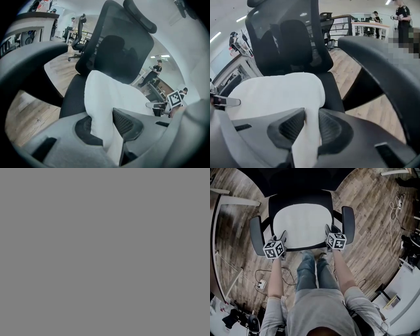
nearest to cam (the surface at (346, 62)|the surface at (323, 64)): The surface at (323, 64).
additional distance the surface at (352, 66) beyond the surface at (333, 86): 74.8cm.
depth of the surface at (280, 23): 18.9cm.
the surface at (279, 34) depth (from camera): 21.7cm.
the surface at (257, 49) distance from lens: 25.2cm.
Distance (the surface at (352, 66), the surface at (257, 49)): 128.6cm.
